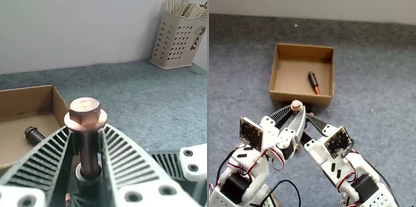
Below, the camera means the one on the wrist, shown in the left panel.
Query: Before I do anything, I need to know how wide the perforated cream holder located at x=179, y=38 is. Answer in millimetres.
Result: Looks like 153mm.
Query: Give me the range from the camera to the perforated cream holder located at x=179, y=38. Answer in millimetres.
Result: Roughly 698mm.
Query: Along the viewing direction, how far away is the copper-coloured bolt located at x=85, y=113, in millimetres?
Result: Somewhere near 109mm.
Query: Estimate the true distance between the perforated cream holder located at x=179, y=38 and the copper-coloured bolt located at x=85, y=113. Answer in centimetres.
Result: 68cm or so.
